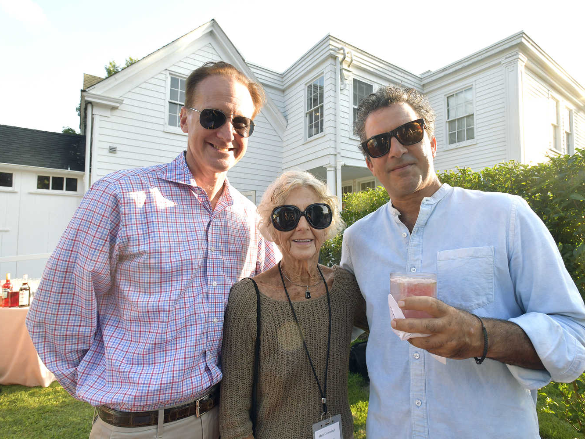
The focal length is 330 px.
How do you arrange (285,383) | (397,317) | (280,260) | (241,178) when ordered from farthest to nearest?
(241,178)
(280,260)
(285,383)
(397,317)

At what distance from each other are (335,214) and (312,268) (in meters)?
0.39

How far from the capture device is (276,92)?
11.7m

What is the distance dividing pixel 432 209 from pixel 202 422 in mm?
1607

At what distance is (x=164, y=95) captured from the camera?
30.4 ft

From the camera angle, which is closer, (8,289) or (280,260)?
(280,260)

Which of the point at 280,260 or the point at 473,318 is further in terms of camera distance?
the point at 280,260

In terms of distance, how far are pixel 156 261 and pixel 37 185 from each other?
10083 mm

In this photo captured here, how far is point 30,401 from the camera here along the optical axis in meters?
4.47

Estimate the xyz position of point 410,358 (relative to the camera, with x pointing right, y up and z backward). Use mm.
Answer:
(535, -628, -1483)

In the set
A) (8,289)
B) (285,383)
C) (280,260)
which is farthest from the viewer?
(8,289)

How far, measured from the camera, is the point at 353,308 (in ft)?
6.43

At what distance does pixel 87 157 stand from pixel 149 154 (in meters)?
1.46

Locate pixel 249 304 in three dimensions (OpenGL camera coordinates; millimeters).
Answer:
(-228, -453, -1786)

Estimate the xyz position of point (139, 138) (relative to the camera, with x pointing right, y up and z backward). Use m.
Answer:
(-4.00, 2.11, -8.85)

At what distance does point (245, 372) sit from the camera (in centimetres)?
171

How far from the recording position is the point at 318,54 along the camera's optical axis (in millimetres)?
9856

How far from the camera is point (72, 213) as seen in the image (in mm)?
9556

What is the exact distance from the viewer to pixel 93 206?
1684 millimetres

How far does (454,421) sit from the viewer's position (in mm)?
1357

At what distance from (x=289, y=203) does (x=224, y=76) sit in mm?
887

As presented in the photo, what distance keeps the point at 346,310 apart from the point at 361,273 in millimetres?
258

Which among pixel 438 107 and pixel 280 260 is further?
pixel 438 107
